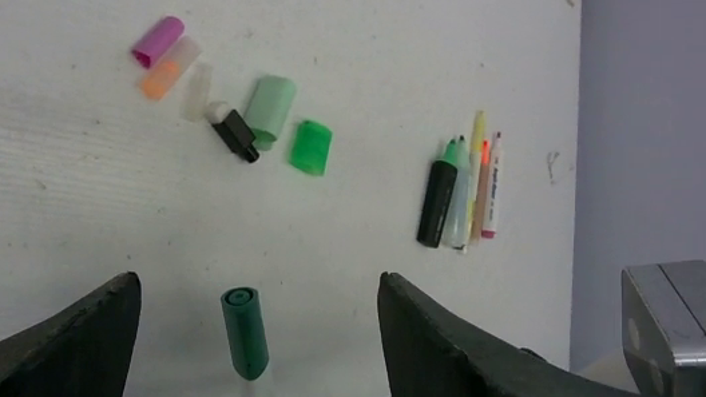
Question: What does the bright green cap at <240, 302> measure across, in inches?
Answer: 0.5 inches or so.

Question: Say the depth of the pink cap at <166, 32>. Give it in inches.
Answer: Around 10.7 inches.

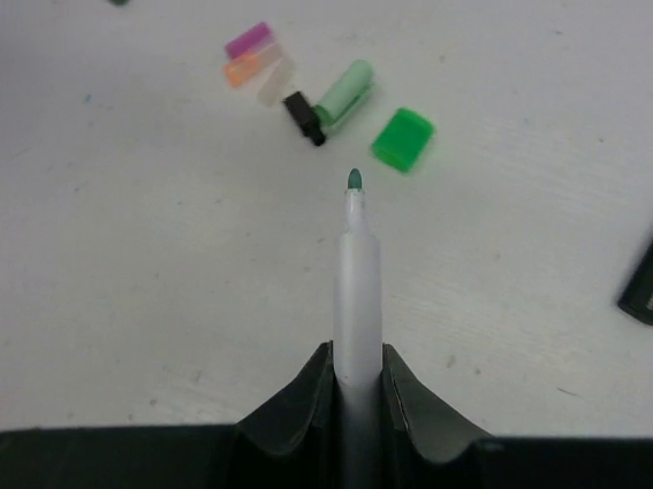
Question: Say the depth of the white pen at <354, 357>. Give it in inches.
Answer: Around 4.5 inches.

